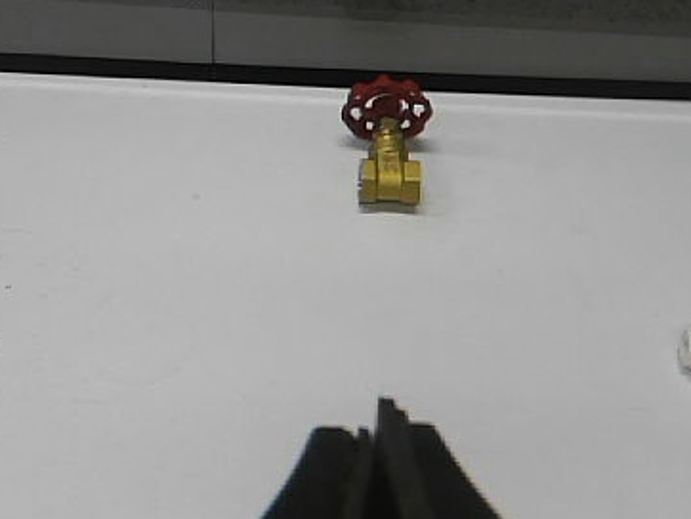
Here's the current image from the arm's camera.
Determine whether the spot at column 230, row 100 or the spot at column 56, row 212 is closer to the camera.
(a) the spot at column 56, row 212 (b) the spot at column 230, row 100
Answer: (a)
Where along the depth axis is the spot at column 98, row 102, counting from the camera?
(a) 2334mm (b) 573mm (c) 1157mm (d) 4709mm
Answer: (b)
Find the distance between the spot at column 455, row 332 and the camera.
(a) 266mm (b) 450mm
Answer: (b)
